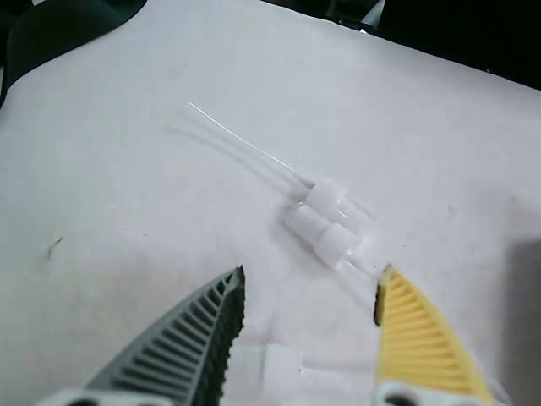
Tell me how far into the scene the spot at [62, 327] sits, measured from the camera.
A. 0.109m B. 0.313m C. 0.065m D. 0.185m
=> D
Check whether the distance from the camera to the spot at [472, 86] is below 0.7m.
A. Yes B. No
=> A
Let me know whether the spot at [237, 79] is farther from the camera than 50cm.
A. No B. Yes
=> A
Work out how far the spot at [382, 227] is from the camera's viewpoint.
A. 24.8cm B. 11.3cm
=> A
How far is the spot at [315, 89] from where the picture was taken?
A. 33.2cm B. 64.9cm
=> A
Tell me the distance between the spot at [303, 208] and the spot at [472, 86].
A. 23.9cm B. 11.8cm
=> A
